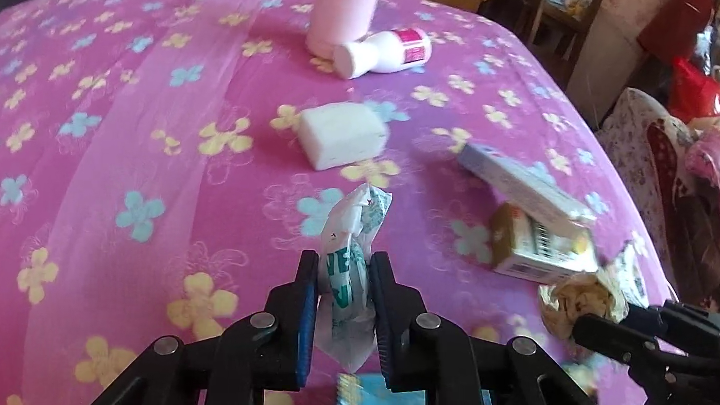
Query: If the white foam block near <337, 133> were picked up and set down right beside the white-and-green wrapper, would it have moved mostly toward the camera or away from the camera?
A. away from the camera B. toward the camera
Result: B. toward the camera
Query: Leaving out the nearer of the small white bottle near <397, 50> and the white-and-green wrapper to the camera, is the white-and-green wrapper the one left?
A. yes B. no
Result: B. no
